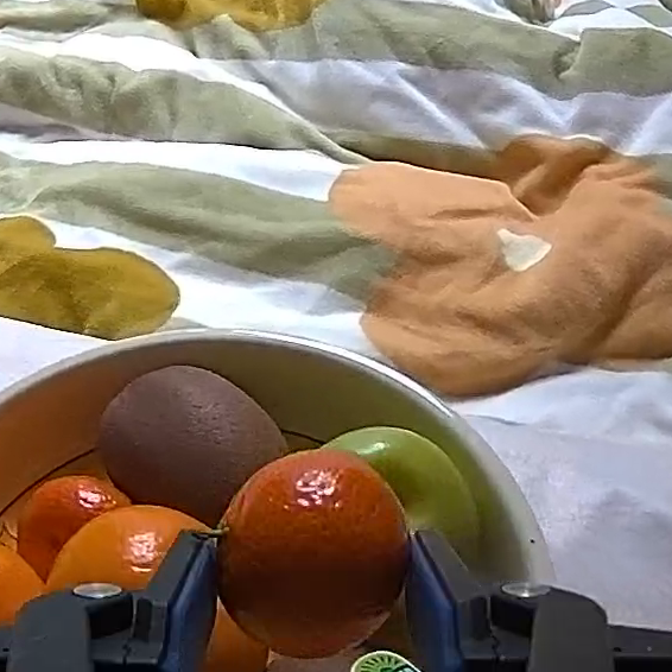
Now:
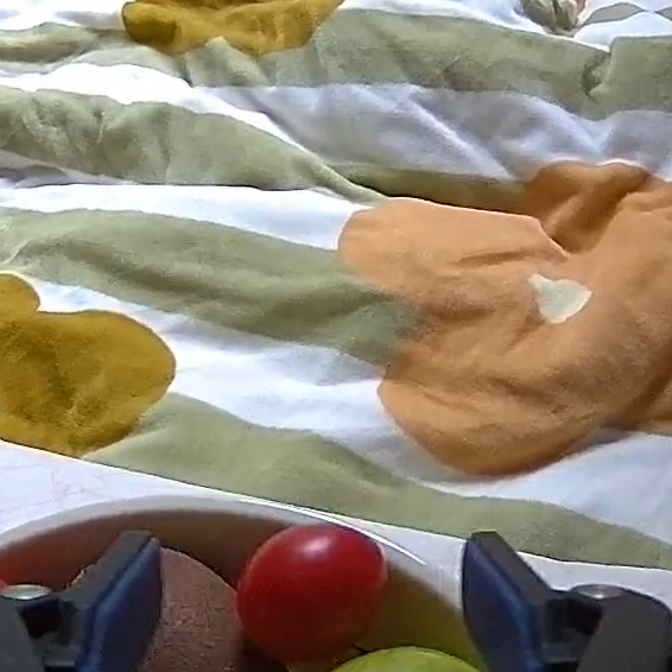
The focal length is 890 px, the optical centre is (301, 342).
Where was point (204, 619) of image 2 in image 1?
[233, 407]
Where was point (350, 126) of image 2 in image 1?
[342, 97]
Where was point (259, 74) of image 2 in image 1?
[260, 49]
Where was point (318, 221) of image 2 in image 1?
[310, 177]
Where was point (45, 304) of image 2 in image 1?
[61, 242]
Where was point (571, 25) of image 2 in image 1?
[547, 17]
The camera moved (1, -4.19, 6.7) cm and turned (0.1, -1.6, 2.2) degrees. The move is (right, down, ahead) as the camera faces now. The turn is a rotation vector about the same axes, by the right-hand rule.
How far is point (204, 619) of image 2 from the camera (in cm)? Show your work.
Match in image 1: (233, 407)
Lens distortion: too large to triangulate
Estimated depth ≈ 19.2 cm
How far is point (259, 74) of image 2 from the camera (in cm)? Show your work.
Match in image 1: (260, 49)
Lens distortion: too large to triangulate
Estimated depth ≈ 71.6 cm
